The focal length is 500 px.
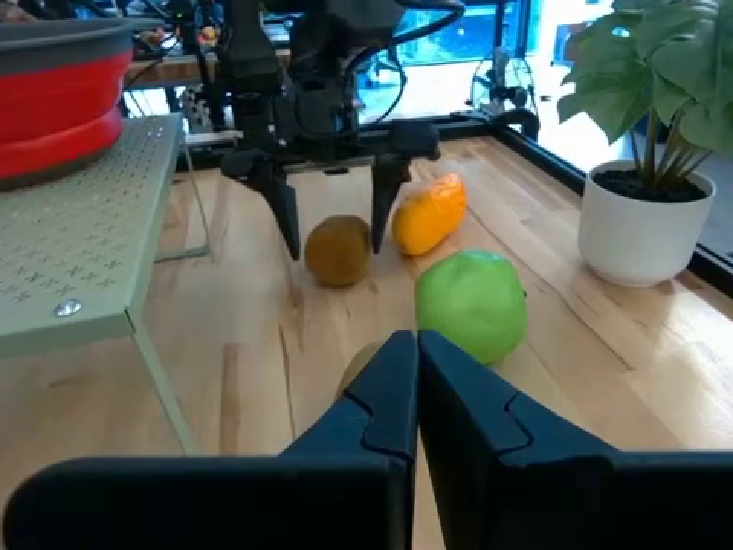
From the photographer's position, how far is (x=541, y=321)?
383 millimetres

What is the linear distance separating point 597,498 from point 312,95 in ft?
1.200

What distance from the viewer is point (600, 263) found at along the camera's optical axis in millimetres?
413

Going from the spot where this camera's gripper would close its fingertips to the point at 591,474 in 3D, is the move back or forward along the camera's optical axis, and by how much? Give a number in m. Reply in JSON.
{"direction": "back", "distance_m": 0.069}

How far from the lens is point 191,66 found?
157.4 centimetres

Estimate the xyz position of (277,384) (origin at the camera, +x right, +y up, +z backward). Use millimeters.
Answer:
(-61, -75, -343)

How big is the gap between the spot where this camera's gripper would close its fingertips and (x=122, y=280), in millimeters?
151

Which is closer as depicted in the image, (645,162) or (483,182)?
(645,162)

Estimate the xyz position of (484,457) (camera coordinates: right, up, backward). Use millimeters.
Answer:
(15, -24, -65)

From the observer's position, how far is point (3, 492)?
0.280 metres

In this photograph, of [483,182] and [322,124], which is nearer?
[322,124]

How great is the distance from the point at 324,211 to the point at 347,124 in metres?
0.196

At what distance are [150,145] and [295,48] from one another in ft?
0.452

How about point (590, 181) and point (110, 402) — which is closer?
point (110, 402)

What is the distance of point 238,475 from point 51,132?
1.077 ft

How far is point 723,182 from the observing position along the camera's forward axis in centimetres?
265.0

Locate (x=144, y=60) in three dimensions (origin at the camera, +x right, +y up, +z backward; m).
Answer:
(-0.715, 0.691, -1.596)

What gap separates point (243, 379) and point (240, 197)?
1.080ft

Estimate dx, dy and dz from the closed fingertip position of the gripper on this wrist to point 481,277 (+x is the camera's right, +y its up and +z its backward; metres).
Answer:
(0.060, 0.016, -0.203)

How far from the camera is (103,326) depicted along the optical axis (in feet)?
0.619

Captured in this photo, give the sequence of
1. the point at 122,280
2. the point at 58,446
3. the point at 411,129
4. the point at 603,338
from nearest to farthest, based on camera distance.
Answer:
the point at 122,280 → the point at 58,446 → the point at 603,338 → the point at 411,129

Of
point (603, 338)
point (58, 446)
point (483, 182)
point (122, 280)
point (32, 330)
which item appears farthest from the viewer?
point (483, 182)

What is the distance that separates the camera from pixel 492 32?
4576mm

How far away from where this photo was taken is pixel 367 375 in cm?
8.2

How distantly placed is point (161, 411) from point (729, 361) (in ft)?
1.264

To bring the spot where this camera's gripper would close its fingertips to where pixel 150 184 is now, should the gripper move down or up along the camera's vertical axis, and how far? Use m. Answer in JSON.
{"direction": "up", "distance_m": 0.072}

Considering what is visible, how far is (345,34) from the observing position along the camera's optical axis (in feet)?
1.171
